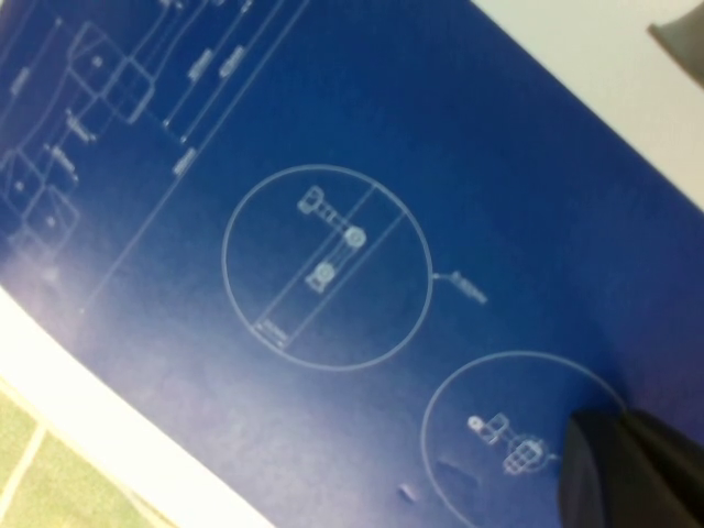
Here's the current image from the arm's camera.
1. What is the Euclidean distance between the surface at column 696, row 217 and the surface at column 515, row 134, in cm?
Roughly 3.3 cm.
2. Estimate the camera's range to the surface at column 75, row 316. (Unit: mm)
Roughly 142 mm.
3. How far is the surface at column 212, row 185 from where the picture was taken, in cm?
Roughly 12.8 cm.
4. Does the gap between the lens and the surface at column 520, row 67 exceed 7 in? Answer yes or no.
No.
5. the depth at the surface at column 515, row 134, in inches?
Roughly 4.5 in.
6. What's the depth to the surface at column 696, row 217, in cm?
Roughly 11.0 cm.
